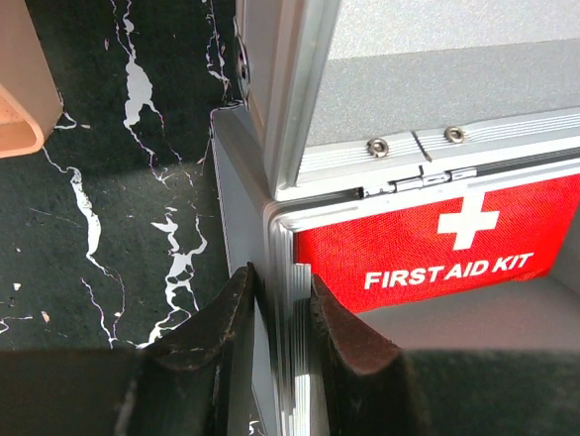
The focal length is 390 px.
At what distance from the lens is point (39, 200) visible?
182 mm

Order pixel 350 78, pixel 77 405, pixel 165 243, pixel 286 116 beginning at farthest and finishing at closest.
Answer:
pixel 165 243
pixel 350 78
pixel 286 116
pixel 77 405

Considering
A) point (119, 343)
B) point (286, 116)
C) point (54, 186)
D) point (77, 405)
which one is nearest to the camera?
point (77, 405)

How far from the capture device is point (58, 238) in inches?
7.60

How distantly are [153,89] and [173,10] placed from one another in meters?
0.034

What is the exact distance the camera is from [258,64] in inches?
4.36

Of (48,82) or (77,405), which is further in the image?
(48,82)

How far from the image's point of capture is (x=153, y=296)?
22.8cm

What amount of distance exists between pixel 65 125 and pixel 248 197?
0.347 feet

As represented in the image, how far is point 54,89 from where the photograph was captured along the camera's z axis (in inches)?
6.30

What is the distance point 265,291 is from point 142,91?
0.115 m

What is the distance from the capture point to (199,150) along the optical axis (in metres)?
0.195

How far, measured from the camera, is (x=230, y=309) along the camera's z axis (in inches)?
3.92

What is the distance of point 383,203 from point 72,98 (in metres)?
0.141

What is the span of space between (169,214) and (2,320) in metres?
0.107

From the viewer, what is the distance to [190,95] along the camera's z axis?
0.182 m

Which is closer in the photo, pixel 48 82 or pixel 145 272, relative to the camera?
pixel 48 82

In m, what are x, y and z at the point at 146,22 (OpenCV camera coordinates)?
(-0.060, -0.082, 0.162)

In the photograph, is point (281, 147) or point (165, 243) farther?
point (165, 243)

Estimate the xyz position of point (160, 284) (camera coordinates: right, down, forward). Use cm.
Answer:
(-7.6, 3.9, 22.5)

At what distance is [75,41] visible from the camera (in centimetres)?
15.7

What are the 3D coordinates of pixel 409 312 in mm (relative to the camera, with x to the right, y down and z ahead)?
(72, 57, 234)
